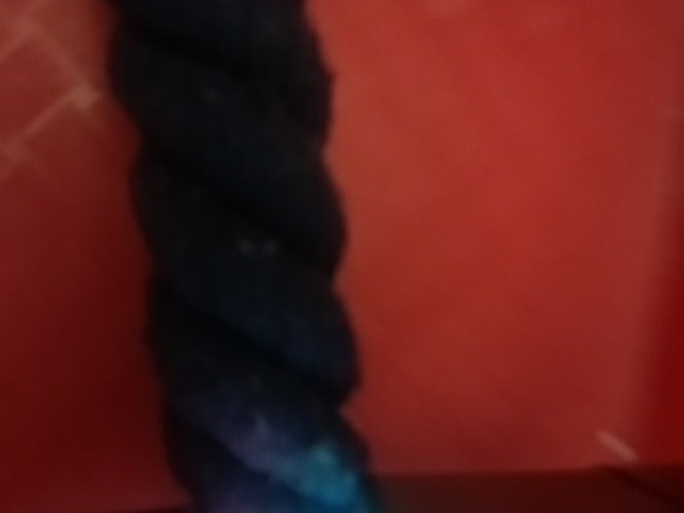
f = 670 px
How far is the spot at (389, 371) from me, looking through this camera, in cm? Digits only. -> 8.3
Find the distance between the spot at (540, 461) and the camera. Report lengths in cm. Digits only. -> 8.9
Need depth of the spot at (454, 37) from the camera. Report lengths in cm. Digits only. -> 8.1
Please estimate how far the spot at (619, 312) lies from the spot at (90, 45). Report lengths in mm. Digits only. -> 72
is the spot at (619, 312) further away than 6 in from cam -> No.
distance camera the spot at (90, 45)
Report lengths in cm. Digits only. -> 7.0
